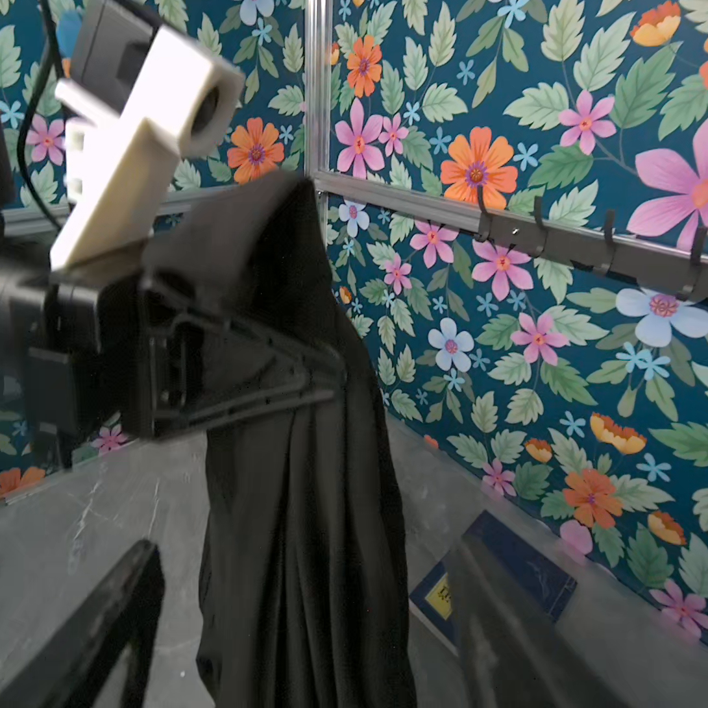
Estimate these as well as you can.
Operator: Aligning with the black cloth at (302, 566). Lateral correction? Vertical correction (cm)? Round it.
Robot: right 0 cm; down 8 cm
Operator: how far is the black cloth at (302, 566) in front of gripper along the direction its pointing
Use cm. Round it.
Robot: about 5 cm
